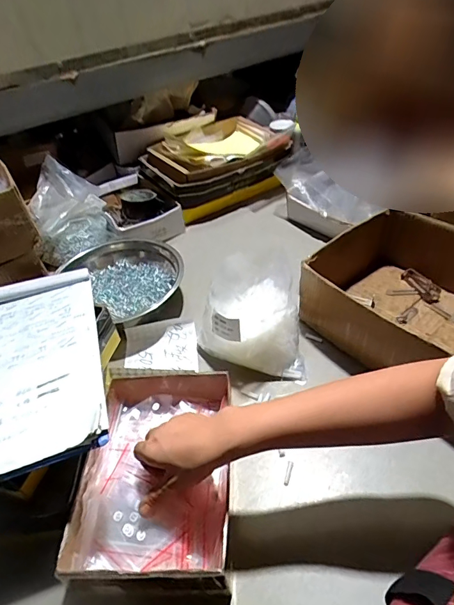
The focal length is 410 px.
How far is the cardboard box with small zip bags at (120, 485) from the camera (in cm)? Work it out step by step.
Edge pixels: (146, 374), (146, 592)
Real span ≈ 27.0 cm
Span in the image = 592 - 374 = 218 px
Depth = focal length × real span / span in the image = 410 × 27.0 / 218 = 50.8 cm
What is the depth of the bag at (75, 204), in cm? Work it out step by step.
Edge pixels: (46, 155), (74, 256)
Real span ≈ 23.6 cm
Span in the image = √((74 - 46)² + (256 - 155)²) = 105 px
Depth = focal length × real span / span in the image = 410 × 23.6 / 105 = 92.2 cm
